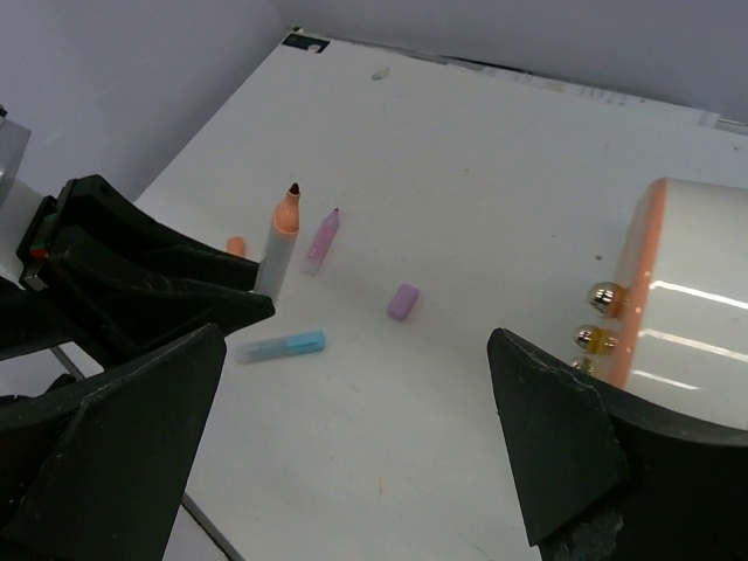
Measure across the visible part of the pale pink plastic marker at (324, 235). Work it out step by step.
Physical size ≈ 10.3 cm
Edges: (307, 273), (337, 208)
Apparent size = √((337 − 307)² + (273 − 208)²) = 72 px
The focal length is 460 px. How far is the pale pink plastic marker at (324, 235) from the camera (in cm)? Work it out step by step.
Distance from the camera = focal length × physical size ÷ apparent size = 460 × 10.3 ÷ 72 = 65.8 cm
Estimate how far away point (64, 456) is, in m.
0.075
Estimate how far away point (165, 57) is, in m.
0.779
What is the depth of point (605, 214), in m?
0.528
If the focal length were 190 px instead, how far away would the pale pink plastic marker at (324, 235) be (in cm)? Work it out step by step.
Distance from the camera = focal length × physical size ÷ apparent size = 190 × 10.3 ÷ 72 = 27.2 cm
